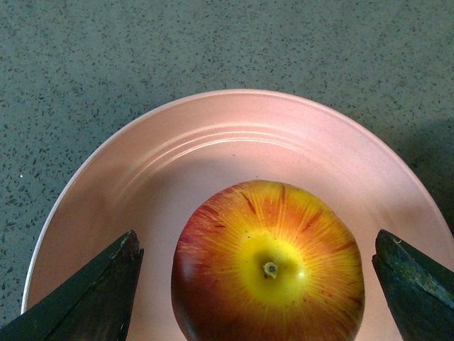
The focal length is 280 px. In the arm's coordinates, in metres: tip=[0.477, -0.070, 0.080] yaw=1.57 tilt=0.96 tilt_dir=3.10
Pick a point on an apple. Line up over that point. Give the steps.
Apple: at (267, 268)
Where the gripper would land: (251, 234)
Offset right in the image ≈ 0.003 m
Offset up in the image ≈ -0.013 m
Image right, in the arm's axes = (cos(yaw), sin(yaw)) = (cos(1.57), sin(1.57)) = (0.001, 1.000)
Image up, in the arm's axes = (-sin(yaw), cos(yaw)) = (-1.000, 0.001)
Move = offset right · image right + offset up · image up = 0.003 · (0.001, 1.000) + (-0.013) · (-1.000, 0.001) = (0.013, 0.003) m
Goal = tip + move = (0.477, -0.070) + (0.013, 0.003) = (0.490, -0.067) m
Distance to move = √(0.013² + 0.003²) = 0.013 m
Lined up to begin with (within 0.02 m)? 0.013 < 0.02, so yes
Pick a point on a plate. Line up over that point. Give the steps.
Plate: at (202, 143)
Where the gripper would land: (251, 234)
Offset right in the image ≈ -0.021 m
Offset up in the image ≈ 0.063 m
Image right, in the arm's axes = (cos(yaw), sin(yaw)) = (cos(1.57), sin(1.57)) = (0.001, 1.000)
Image up, in the arm's axes = (-sin(yaw), cos(yaw)) = (-1.000, 0.001)
Move = offset right · image right + offset up · image up = -0.021 · (0.001, 1.000) + 0.063 · (-1.000, 0.001) = (-0.063, -0.021) m
Goal = tip + move = (0.477, -0.070) + (-0.063, -0.021) = (0.414, -0.091) m
Distance to move = √((-0.063)² + (-0.021)²) = 0.066 m
Lined up to begin with (within 0.02 m)? 0.066 ≥ 0.02, so no
